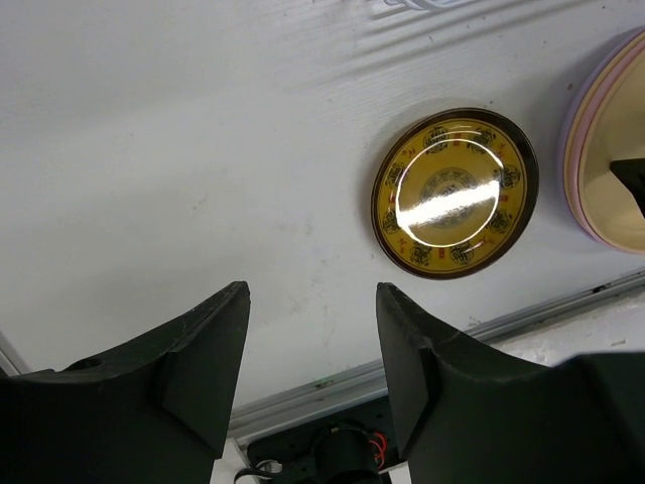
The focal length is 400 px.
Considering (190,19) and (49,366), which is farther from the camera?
(49,366)

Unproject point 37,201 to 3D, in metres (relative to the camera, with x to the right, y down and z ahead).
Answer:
(-0.223, -0.036, 0.302)

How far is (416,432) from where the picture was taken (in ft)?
0.28

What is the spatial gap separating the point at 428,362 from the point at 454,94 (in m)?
0.30

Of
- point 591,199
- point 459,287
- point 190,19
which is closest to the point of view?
point 190,19

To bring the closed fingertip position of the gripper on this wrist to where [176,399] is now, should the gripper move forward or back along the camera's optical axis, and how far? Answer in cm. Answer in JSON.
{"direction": "back", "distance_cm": 6.9}

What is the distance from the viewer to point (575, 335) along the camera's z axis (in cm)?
43.1

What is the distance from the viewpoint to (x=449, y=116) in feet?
1.03

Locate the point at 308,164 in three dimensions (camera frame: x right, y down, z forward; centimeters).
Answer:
(-1.3, -6.8, 32.3)

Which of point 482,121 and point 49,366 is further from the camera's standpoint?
point 49,366

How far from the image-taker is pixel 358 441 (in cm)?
41.0

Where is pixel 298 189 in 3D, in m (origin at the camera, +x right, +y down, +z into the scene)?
(-0.022, -0.049, 0.329)

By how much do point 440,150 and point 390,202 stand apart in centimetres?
6.0

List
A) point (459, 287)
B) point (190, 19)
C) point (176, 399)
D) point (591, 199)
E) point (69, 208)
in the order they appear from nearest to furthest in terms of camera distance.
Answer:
1. point (176, 399)
2. point (190, 19)
3. point (69, 208)
4. point (591, 199)
5. point (459, 287)

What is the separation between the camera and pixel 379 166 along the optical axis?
0.33m

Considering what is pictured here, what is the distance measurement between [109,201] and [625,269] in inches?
19.73

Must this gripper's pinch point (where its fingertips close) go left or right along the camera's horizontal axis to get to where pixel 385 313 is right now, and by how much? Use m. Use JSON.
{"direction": "right", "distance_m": 0.025}

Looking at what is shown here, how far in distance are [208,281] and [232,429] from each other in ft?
0.57

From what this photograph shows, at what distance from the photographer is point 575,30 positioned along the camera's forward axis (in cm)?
31.3

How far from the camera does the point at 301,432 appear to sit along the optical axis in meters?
0.43

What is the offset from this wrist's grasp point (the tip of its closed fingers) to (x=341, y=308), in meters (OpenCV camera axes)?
(0.021, 0.041, 0.229)

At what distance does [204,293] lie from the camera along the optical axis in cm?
35.2

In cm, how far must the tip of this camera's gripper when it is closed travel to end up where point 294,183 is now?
19.1

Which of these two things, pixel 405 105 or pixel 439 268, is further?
pixel 439 268

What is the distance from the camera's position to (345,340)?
1.287 ft

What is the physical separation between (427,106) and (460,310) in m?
0.20

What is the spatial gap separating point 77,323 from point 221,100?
23.1 centimetres
